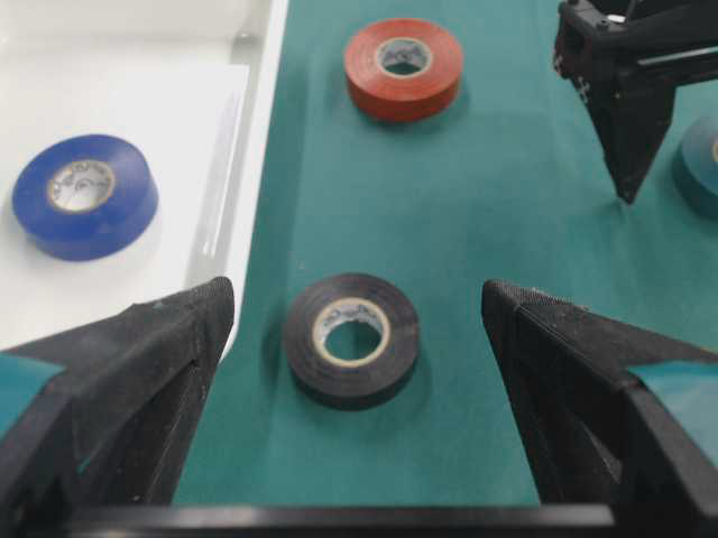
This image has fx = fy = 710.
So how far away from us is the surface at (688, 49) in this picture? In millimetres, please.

Roughly 302 mm from the viewpoint.

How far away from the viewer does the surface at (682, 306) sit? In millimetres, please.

367 mm.

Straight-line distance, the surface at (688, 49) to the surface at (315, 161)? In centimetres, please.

20.9 cm

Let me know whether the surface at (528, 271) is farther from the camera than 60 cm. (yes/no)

No

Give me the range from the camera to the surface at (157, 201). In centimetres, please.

Roughly 40.8 cm from the viewpoint.

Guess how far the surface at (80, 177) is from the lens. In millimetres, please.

The depth is 405 mm.

